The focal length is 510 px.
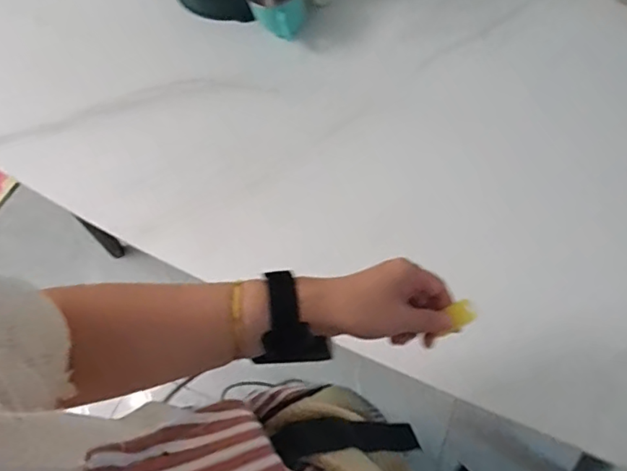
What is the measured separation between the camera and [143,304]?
380 mm

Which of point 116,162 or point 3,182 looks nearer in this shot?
point 116,162

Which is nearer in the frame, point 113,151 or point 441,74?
point 441,74

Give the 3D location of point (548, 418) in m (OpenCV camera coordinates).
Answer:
(0.239, 0.184, 0.505)

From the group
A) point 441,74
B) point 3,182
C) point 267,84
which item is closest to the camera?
point 441,74

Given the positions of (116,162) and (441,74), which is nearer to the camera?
(441,74)

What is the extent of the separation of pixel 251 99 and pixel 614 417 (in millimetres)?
624

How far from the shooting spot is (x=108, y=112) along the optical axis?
807 millimetres

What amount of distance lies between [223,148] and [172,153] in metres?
0.079

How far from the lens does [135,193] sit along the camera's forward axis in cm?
79.6

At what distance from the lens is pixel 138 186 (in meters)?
0.794

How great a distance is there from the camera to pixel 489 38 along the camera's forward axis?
70.3cm

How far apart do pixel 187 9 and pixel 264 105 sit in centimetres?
22.8

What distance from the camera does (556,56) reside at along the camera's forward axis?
2.229ft

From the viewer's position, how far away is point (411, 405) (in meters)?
1.184

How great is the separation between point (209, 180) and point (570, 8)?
601mm

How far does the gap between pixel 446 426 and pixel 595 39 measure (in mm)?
887

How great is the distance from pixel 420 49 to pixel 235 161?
31.8 cm

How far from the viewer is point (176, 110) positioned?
79.1cm

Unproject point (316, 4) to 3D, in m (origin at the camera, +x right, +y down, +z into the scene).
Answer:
(0.005, -0.369, 0.783)

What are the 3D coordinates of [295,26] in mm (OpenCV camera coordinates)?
(-26, -325, 768)

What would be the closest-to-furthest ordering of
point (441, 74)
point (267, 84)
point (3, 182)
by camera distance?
1. point (441, 74)
2. point (267, 84)
3. point (3, 182)

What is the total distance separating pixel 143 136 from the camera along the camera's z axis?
0.794 m
